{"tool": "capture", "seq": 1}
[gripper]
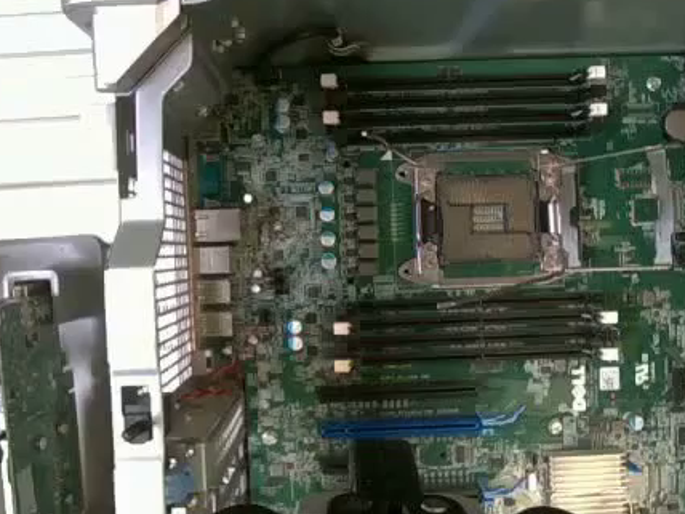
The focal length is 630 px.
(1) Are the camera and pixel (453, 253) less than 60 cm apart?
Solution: Yep.
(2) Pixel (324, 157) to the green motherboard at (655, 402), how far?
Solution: Taking depth into account, pixel (324, 157) and the green motherboard at (655, 402) are 23.8 cm apart.
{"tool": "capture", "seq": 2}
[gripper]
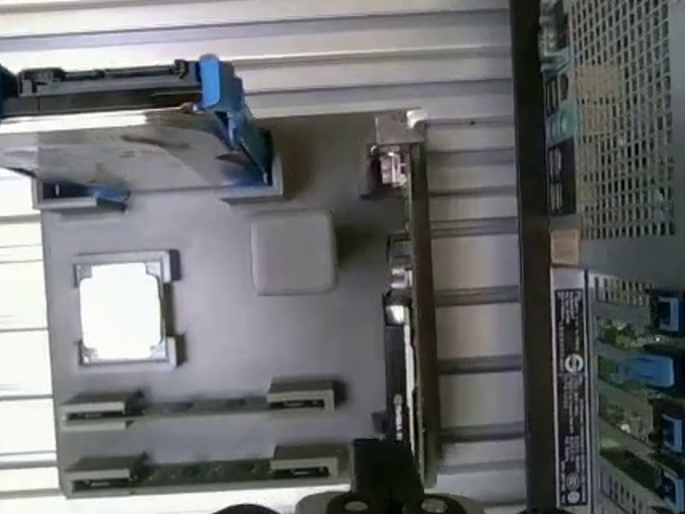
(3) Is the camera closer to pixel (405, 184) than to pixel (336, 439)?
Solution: Yep.
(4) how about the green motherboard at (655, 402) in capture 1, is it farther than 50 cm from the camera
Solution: Nope.
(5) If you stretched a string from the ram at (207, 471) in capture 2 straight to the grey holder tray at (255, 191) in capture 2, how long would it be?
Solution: From the ram at (207, 471) in capture 2 to the grey holder tray at (255, 191) in capture 2 it is 15.7 cm.
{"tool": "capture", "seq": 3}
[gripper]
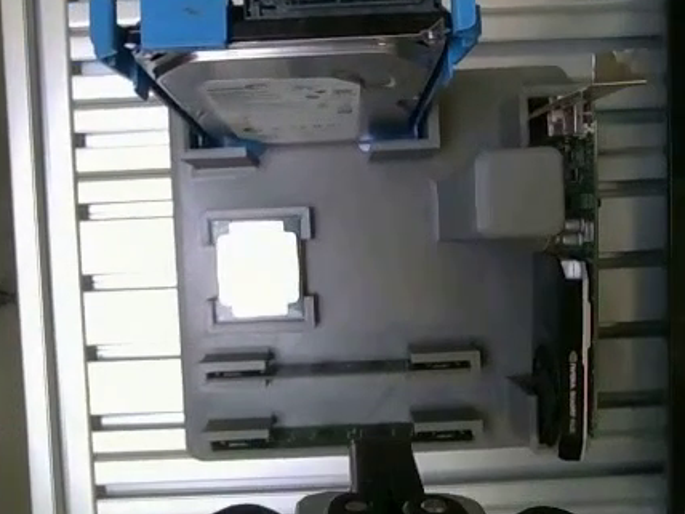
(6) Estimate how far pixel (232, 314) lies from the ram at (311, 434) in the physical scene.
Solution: The distance from the ram at (311, 434) to pixel (232, 314) is 7.8 cm.
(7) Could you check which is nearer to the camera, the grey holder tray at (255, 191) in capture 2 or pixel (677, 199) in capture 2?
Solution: Between the grey holder tray at (255, 191) in capture 2 and pixel (677, 199) in capture 2, the one closer to the camera is pixel (677, 199) in capture 2.
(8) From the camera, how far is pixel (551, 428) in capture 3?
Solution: The distance from the camera to pixel (551, 428) in capture 3 is 28.8 cm.
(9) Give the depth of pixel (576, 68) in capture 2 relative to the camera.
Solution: The camera is separated from pixel (576, 68) in capture 2 by 29.6 cm.
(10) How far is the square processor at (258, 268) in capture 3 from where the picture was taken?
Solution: The depth of the square processor at (258, 268) in capture 3 is 32.9 cm.
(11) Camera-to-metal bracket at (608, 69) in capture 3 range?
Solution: The range from the camera to the metal bracket at (608, 69) in capture 3 is 22.2 cm.
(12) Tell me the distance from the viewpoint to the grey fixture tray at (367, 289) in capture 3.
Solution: The z-distance from the camera to the grey fixture tray at (367, 289) in capture 3 is 34.2 cm.
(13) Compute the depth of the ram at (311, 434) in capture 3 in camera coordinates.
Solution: The depth at the ram at (311, 434) in capture 3 is 34.2 cm.
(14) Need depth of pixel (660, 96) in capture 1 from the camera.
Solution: The distance between the camera and pixel (660, 96) in capture 1 comes out to 36.2 cm.
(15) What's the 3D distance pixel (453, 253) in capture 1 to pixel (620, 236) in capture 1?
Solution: Measured in 3D, the distance from pixel (453, 253) in capture 1 to pixel (620, 236) in capture 1 is 9.7 cm.
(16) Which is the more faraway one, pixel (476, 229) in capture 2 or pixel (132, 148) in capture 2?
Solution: Between pixel (476, 229) in capture 2 and pixel (132, 148) in capture 2, the object deeper in the scene is pixel (476, 229) in capture 2.
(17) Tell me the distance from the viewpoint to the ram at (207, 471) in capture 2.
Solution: The ram at (207, 471) in capture 2 appears at a camera distance of 34.4 cm.
